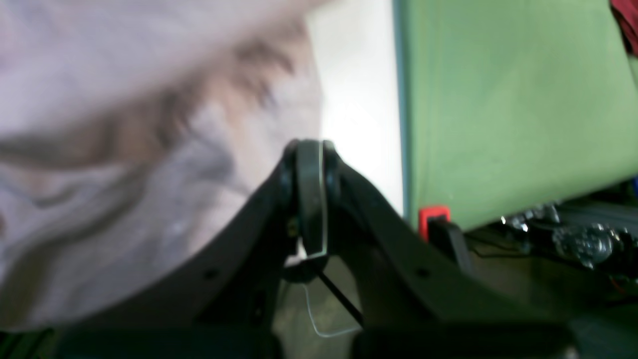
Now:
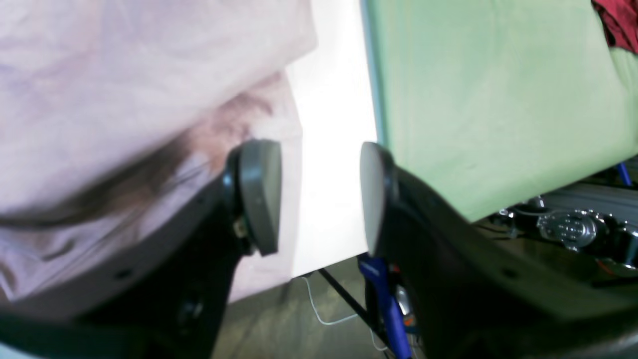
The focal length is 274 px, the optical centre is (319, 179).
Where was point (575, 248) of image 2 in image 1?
[591, 265]
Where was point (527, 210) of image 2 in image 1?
[543, 223]
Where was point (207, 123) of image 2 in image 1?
[224, 74]
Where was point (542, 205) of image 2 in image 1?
[557, 220]
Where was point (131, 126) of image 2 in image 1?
[146, 66]
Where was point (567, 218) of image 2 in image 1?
[584, 233]
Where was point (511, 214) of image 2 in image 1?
[526, 228]
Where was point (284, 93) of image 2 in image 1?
[306, 53]
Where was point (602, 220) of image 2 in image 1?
[617, 237]
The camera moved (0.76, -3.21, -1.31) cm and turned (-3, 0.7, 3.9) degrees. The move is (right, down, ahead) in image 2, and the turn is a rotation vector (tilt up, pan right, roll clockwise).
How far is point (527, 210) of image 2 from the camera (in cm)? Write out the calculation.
In image 1: (543, 223)
Lens distortion: small
Corrected for the turn = (543, 223) rotated by (3, -0.7, -3.9) degrees = (538, 193)
Shift in y = 193 − 210 = -17 px
Pixels from centre = 193 − 179 = 14 px
Depth = (focal length × move down − pixels from centre × move ahead) ÷ shift = (274 × (-3.21) − 14 × (-1.31)) ÷ (-17) = (-879.54 − (-18.34)) ÷ (-17) = -861.2 ÷ (-17) = 50.7 cm
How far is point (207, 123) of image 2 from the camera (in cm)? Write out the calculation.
In image 1: (224, 74)
Lens distortion: small
Corrected for the turn = (224, 74) rotated by (3, -0.7, -3.9) degrees = (211, 64)
Shift in y = 64 − 123 = -59 px
Pixels from centre = 64 − 179 = -115 px
Depth = (focal length × move down − pixels from centre × move ahead) ÷ shift = (274 × (-3.21) − (-115) × (-1.31)) ÷ (-59) = (-879.54 − 150.65) ÷ (-59) = -1030.19 ÷ (-59) = 17.5 cm
